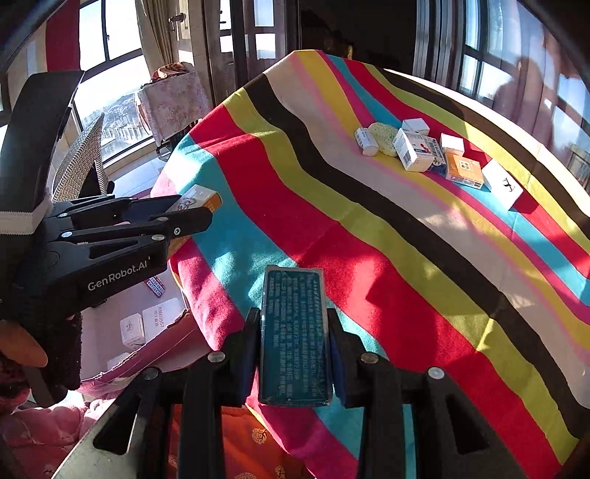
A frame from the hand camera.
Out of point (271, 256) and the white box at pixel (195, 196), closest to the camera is the white box at pixel (195, 196).
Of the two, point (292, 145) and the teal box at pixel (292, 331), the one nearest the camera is the teal box at pixel (292, 331).
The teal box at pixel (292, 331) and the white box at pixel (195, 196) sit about 5.4 inches from each other.
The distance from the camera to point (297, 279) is 4.3 inches.
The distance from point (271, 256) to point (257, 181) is 4.3 inches.
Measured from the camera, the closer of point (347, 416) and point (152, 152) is point (347, 416).
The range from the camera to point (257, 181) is 10.3 inches.
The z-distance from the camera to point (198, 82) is 45.3 inches.
